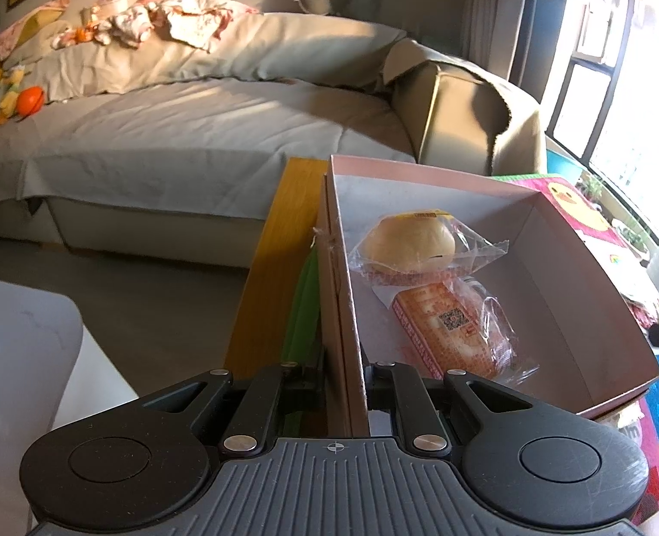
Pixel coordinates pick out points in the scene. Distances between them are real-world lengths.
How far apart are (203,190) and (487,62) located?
93.0cm

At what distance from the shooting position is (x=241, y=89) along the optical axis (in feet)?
2.86

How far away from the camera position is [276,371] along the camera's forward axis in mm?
92

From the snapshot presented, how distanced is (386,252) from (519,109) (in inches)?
22.67

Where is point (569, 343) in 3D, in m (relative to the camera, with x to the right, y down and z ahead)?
(0.188, 0.058, 0.196)

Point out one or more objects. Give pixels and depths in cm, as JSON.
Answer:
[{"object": "pink box", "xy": [549, 263], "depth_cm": 22.6}, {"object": "yellow wooden desk", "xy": [274, 263], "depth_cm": 24.5}, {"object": "flat orange packet", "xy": [445, 332], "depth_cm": 16.8}]

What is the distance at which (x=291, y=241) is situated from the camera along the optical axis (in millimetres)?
266

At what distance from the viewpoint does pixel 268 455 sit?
5.5 cm

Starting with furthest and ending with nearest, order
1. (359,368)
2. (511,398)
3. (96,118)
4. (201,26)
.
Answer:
1. (201,26)
2. (96,118)
3. (359,368)
4. (511,398)

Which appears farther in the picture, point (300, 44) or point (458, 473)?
point (300, 44)

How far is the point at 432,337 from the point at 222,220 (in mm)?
664

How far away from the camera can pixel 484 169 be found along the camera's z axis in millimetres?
636

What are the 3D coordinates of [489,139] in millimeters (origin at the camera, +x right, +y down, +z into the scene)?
(339, -275, 586)

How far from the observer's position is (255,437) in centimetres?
6.0

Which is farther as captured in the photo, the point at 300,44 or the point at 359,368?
the point at 300,44

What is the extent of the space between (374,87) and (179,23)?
79.1 centimetres

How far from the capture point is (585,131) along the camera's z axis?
6.819ft

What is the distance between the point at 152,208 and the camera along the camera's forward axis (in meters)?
0.71
